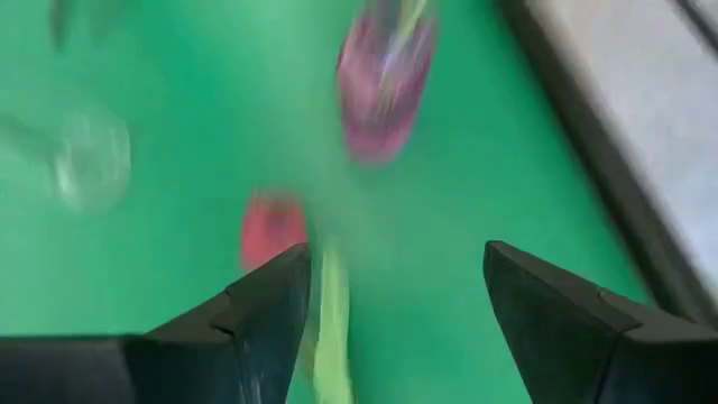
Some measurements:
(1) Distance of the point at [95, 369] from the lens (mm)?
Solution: approximately 35 mm
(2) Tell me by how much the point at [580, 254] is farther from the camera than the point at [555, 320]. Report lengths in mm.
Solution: approximately 145 mm
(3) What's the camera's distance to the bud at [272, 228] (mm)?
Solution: approximately 205 mm
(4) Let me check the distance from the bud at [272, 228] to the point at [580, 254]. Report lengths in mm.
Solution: approximately 184 mm
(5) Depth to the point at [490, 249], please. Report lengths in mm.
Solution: approximately 101 mm
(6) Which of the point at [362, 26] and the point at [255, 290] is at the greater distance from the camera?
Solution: the point at [362, 26]
